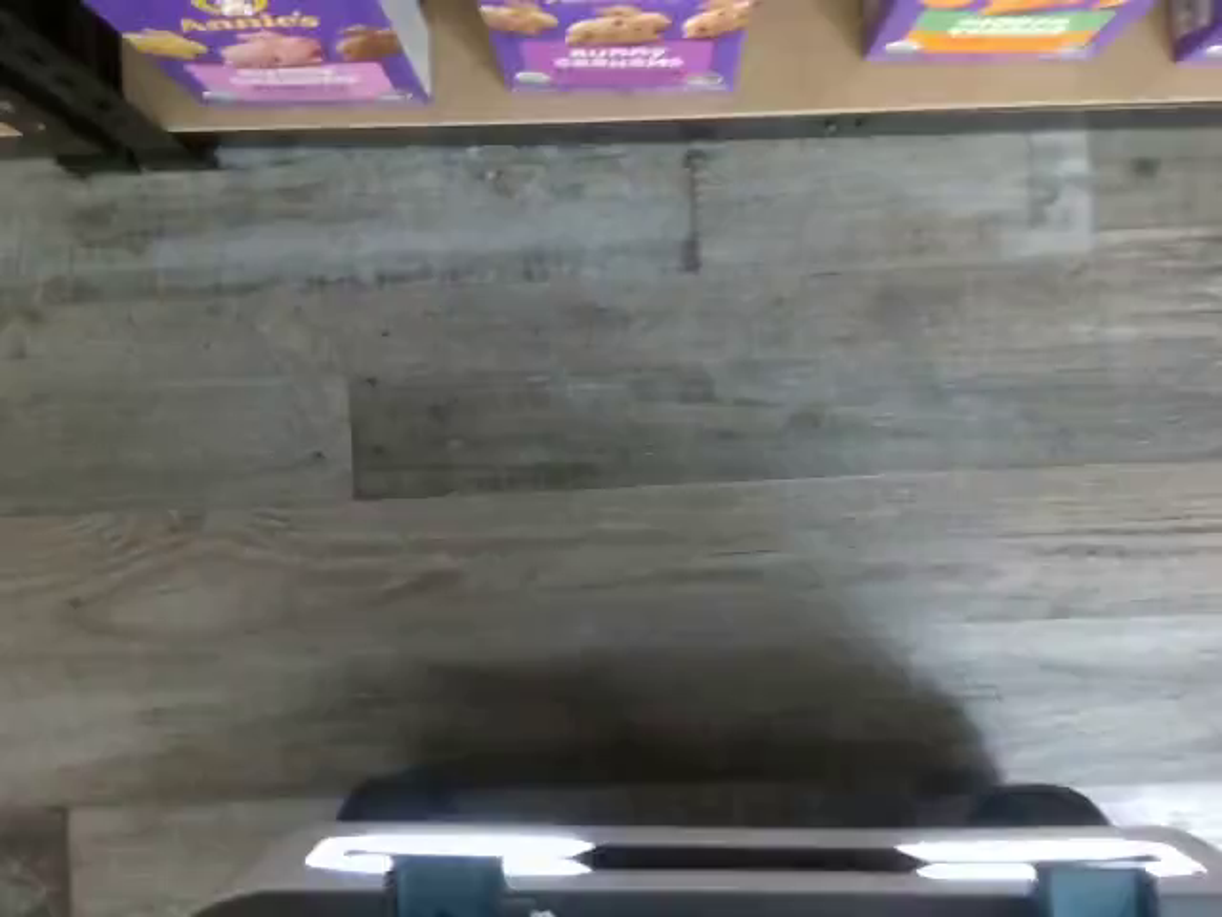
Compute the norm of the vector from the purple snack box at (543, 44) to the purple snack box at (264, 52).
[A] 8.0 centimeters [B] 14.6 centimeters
B

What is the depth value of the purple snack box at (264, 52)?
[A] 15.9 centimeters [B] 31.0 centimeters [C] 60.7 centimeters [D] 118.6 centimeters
C

